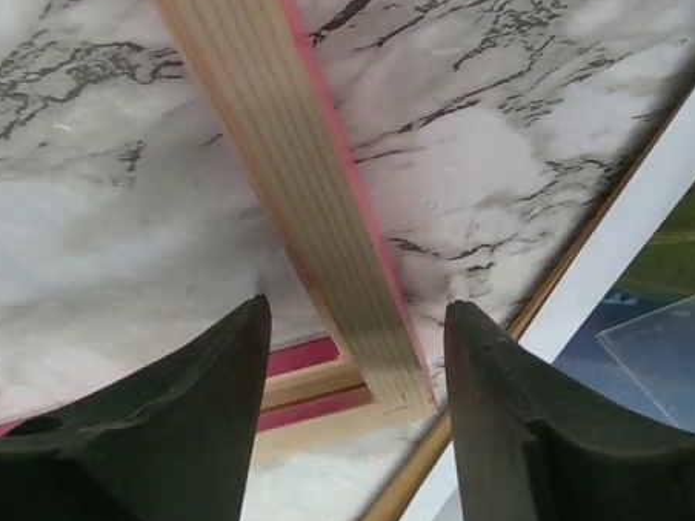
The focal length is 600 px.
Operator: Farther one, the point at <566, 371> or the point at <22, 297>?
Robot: point at <566, 371>
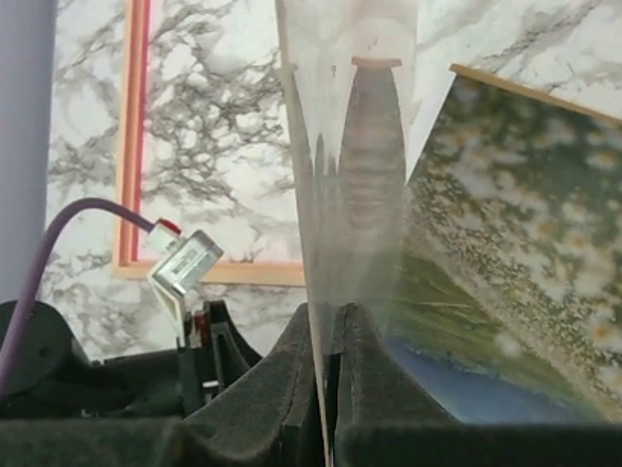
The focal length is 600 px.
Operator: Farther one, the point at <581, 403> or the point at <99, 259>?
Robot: point at <99, 259>
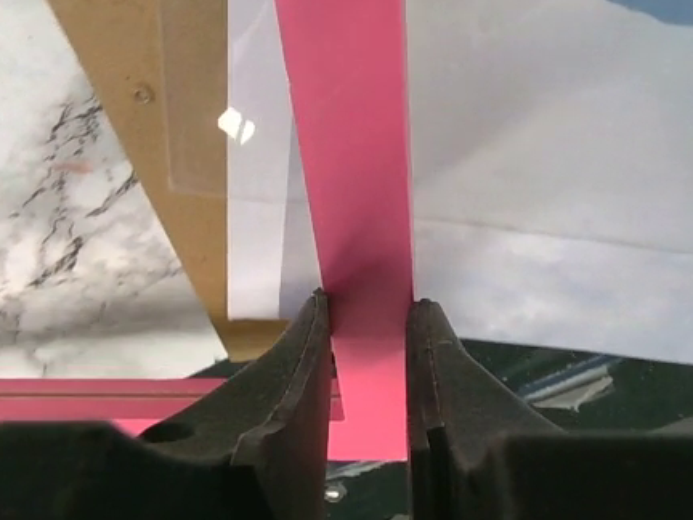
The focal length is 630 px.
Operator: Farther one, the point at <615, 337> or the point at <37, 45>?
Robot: point at <615, 337>
